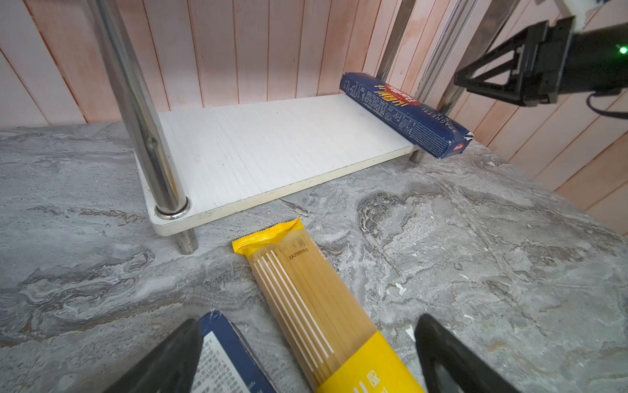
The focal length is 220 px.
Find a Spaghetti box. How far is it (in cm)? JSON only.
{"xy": [426, 127], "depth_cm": 36.1}
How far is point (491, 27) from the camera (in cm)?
32.1
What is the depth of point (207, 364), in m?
0.133
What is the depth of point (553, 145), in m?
0.537
